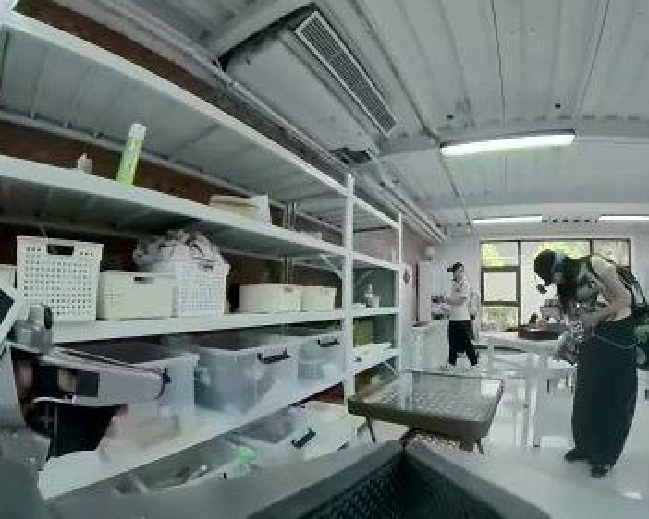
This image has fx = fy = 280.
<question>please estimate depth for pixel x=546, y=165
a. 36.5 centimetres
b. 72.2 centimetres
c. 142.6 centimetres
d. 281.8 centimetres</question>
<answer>d</answer>
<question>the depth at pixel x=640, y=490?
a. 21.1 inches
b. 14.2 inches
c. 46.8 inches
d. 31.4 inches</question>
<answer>a</answer>
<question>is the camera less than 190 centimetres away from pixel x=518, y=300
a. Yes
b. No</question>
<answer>b</answer>
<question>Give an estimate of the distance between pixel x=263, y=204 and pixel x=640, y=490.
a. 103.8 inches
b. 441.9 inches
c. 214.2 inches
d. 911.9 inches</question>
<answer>a</answer>
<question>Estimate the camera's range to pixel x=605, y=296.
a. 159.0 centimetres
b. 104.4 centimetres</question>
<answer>b</answer>
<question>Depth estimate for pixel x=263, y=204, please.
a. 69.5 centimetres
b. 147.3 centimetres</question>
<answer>b</answer>
